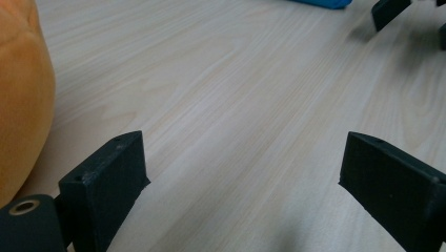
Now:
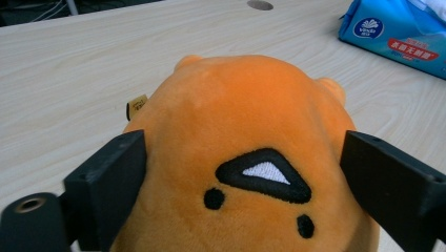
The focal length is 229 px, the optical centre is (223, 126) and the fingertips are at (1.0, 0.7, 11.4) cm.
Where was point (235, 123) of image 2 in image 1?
out of view
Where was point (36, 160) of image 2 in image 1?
out of view
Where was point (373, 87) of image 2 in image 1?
[225, 22]
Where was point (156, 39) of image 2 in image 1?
out of view
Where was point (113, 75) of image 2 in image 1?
out of view
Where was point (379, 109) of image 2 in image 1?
[223, 42]
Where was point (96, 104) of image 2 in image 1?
out of view
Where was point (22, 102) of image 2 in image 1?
out of view
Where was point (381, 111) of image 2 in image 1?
[224, 44]
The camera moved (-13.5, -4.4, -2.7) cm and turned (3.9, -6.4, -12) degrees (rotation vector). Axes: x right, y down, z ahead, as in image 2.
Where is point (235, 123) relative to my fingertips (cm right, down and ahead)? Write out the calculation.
Match in image 1: out of view, so can't triangulate
Estimated depth ≈ 7.8 cm
Right of the camera = (x - centre x) × depth / focal length = (235 - 223) × 7.8 / 229 = 0.4 cm
Down from the camera = (y - centre y) × depth / focal length = (123 - 126) × 7.8 / 229 = -0.1 cm
Offset = (right, down, depth) - fingertips = (0.4, -0.1, 7.8) - (1.0, 0.7, 11.4) = (-0.6, -0.8, -3.6) cm
Between the fingers? no
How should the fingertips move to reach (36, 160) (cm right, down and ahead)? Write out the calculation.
Match in image 1: out of view, so can't triangulate
Estimated depth ≈ 17.0 cm
Right of the camera = (x - centre x) × depth / focal length = (36 - 223) × 17.0 / 229 = -13.9 cm
Down from the camera = (y - centre y) × depth / focal length = (160 - 126) × 17.0 / 229 = 2.5 cm
Offset = (right, down, depth) - fingertips = (-13.9, 2.5, 17.0) - (1.0, 0.7, 11.4) = (-14.9, 1.8, 5.6) cm
Between the fingers? no
